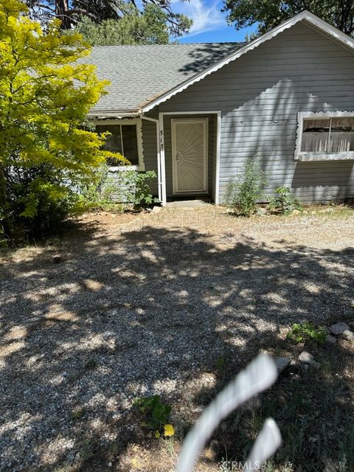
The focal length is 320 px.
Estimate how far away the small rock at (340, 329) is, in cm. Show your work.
Edges: (331, 333), (346, 324)
Actual size ≈ 18.3 cm
Apparent size = sqrt((346 - 331)^2 + (333 - 324)^2) = 17 px
Distance from the camera = focal length * actual size / apparent size = 320 * 18.3 / 17 = 344.5 cm
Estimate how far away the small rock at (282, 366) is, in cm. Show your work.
Edges: (278, 356), (278, 374)
Actual size ≈ 15.2 cm
Apparent size = 374 - 356 = 18 px
Distance from the camera = focal length * actual size / apparent size = 320 * 15.2 / 18 = 270.2 cm
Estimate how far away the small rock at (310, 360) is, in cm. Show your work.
Edges: (298, 356), (320, 366)
Actual size ≈ 21.1 cm
Apparent size = sqrt((320 - 298)^2 + (366 - 356)^2) = 24 px
Distance from the camera = focal length * actual size / apparent size = 320 * 21.1 / 24 = 281.3 cm
